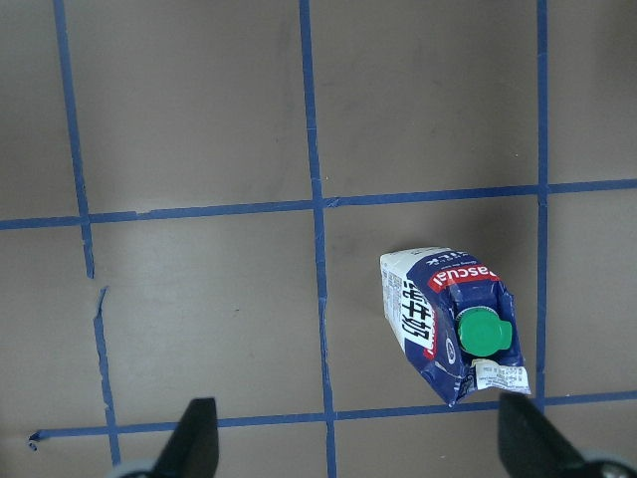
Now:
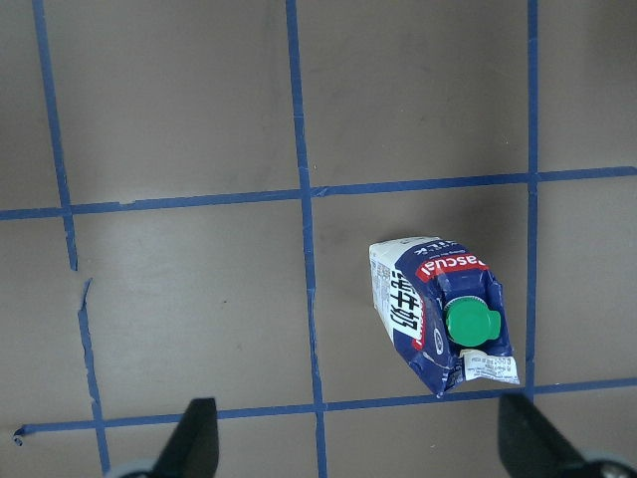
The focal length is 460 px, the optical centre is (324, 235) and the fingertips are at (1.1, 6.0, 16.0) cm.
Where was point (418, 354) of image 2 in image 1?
[430, 363]
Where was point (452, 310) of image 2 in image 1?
[464, 320]
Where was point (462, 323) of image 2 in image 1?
[474, 332]
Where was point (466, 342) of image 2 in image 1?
[477, 351]
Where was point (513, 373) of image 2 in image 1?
[524, 383]
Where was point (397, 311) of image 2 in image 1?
[409, 320]
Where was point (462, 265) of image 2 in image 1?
[473, 276]
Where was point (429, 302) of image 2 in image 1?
[441, 312]
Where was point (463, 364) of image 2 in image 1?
[474, 374]
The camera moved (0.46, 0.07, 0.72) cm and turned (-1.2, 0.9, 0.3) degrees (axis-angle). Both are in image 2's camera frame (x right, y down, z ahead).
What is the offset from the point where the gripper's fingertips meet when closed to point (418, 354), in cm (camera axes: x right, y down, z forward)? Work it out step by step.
In image 1: (430, 363)
Lens distortion: small
Without the rotation = (430, 363) rotated by (1.2, -0.9, -0.3) degrees = (422, 352)
Parallax in x = 422 - 418 = 4 px, too small to triangulate
Depth by eye ~ 34.3 cm
Right of the camera = (x - centre x) * depth / focal length = (418 - 324) * 34.3 / 460 = 7.0 cm
Down from the camera = (y - centre y) * depth / focal length = (354 - 235) * 34.3 / 460 = 8.9 cm
Offset = (right, down, depth) - fingertips = (7.0, 8.9, 34.3) - (1.1, 6.0, 16.0) = (5.9, 2.9, 18.3) cm
Between the fingers? no
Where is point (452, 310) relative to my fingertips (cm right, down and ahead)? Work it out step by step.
In image 1: (464, 320)
Lens distortion: small
Without the rotation = (464, 320) rotated by (1.2, -0.9, -0.3) degrees = (456, 309)
Parallax in x = 456 - 452 = 4 px, too small to triangulate
Depth by eye ~ 30.4 cm
Right of the camera = (x - centre x) * depth / focal length = (452 - 324) * 30.4 / 460 = 8.5 cm
Down from the camera = (y - centre y) * depth / focal length = (310 - 235) * 30.4 / 460 = 5.0 cm
Offset = (right, down, depth) - fingertips = (8.5, 5.0, 30.4) - (1.1, 6.0, 16.0) = (7.4, -1.0, 14.4) cm
Between the fingers? no
